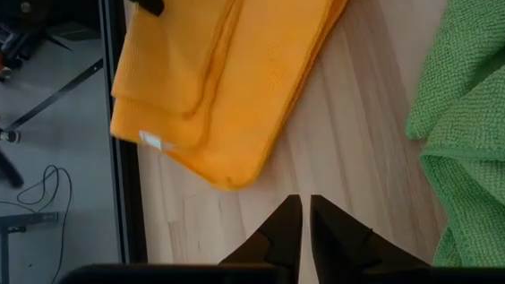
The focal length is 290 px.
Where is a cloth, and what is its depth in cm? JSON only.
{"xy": [217, 56], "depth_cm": 23.4}
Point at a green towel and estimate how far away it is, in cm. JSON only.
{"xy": [490, 113], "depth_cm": 12.4}
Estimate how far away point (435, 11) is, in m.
0.176
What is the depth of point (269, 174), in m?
0.231
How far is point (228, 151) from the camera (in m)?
0.227
